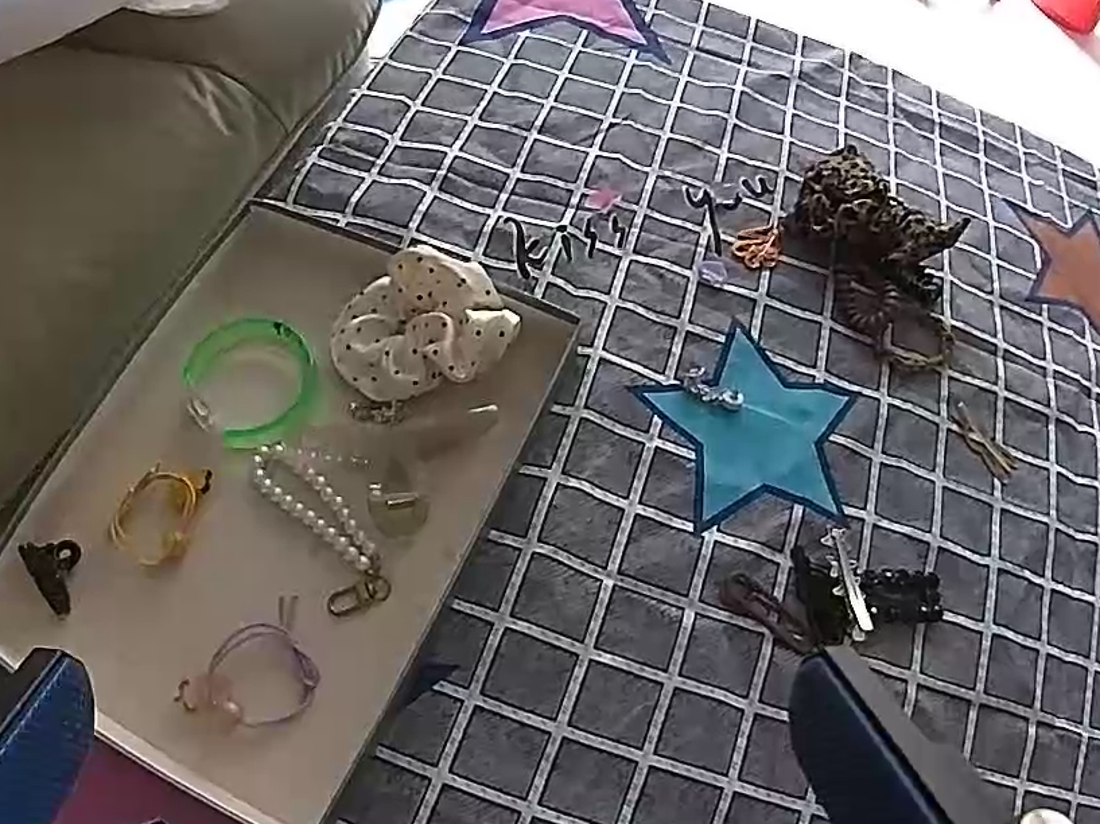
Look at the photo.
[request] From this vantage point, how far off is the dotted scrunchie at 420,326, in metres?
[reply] 0.422
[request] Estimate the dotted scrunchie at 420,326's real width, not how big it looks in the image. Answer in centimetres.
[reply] 9.2
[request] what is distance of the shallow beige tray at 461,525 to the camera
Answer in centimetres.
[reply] 40.6
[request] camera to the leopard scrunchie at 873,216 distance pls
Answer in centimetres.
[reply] 45.7
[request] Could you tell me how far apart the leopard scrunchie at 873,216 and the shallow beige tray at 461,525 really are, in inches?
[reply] 12.6
